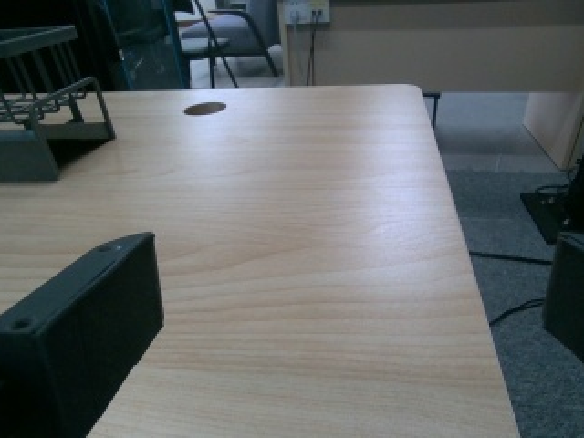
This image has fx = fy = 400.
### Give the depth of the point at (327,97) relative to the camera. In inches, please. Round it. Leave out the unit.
19

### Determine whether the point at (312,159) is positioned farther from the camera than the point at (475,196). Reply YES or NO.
NO

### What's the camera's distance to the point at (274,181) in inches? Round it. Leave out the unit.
12

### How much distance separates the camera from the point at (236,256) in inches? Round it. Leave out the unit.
9

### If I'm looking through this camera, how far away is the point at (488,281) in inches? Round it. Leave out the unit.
43

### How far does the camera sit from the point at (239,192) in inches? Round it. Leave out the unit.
11

